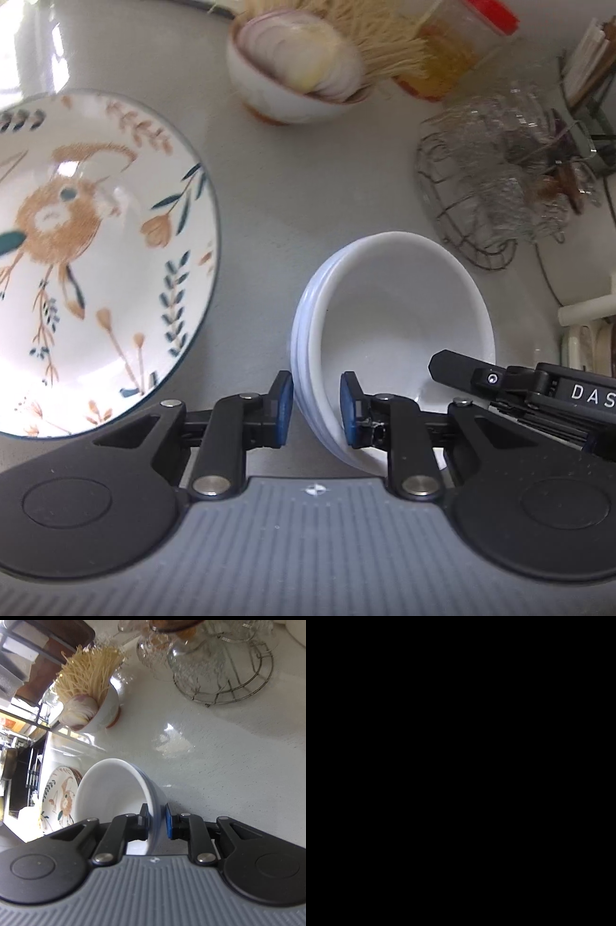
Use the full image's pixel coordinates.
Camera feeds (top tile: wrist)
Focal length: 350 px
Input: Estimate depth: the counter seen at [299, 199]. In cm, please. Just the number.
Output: 25.5
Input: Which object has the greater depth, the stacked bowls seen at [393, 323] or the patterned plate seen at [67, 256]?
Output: stacked bowls
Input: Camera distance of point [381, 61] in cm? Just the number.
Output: 21.2
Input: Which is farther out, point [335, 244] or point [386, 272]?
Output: point [335, 244]
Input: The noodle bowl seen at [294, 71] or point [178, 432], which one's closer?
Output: point [178, 432]
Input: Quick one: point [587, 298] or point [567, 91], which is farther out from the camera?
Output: point [587, 298]
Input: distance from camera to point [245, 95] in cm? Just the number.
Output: 21.8
